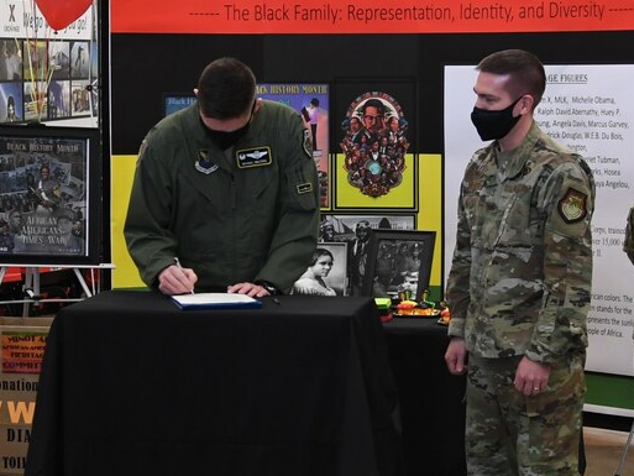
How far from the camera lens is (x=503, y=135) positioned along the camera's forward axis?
138 inches

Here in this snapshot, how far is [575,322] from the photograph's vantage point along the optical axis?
133 inches

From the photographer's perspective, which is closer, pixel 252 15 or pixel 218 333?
pixel 218 333

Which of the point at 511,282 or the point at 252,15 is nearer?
the point at 511,282

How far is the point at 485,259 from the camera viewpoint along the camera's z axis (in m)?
3.54

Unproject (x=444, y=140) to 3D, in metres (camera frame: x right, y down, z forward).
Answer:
(0.56, -0.43, 5.51)

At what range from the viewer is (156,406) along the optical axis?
10.7ft

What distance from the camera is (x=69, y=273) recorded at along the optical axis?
9099 millimetres

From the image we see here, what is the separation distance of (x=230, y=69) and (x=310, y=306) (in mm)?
706

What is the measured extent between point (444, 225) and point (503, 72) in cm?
212

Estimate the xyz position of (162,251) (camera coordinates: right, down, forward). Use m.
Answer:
(-0.44, 0.04, 3.61)

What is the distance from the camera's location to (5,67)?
1111 centimetres

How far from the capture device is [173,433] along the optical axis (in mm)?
3261

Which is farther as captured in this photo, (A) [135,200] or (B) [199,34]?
(B) [199,34]

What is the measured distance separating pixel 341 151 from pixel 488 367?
7.09ft

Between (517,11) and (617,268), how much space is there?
3.94 ft

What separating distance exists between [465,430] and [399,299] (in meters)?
0.80

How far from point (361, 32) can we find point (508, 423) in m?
2.44

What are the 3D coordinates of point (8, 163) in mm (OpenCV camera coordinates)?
(-1283, -307, 5275)

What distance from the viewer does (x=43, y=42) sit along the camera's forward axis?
11.9 m

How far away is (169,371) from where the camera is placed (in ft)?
10.6
